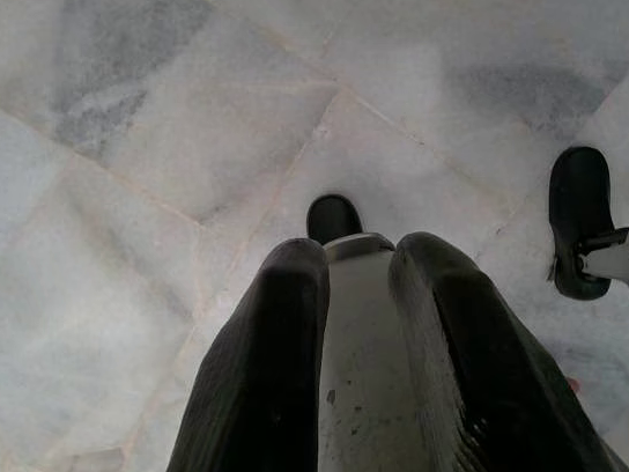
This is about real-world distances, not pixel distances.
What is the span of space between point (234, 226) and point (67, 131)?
0.252 meters

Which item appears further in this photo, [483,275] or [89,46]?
[89,46]

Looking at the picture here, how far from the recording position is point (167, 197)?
63.1 centimetres

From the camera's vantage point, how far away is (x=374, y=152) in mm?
606

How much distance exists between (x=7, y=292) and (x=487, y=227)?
0.672 metres

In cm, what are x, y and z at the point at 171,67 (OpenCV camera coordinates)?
(-18.3, -21.6, 59.7)

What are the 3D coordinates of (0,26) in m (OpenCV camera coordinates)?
(-0.400, -0.268, 0.597)

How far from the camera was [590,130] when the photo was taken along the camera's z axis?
0.592 m

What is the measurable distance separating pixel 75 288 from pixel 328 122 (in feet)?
1.372

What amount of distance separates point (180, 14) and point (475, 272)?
61.3 cm

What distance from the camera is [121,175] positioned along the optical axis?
62.8cm

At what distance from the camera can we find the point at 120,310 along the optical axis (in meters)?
0.665

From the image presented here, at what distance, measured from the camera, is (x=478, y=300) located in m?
0.069

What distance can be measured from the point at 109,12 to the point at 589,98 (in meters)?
0.622

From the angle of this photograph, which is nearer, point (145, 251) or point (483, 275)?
point (483, 275)

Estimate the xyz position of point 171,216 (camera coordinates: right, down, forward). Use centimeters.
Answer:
(-19.2, -2.6, 63.6)

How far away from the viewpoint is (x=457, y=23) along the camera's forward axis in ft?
1.868

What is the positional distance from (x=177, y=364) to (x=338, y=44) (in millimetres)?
489

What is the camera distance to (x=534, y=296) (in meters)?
0.639

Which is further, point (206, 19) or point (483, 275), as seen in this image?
point (206, 19)

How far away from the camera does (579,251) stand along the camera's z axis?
55.3cm
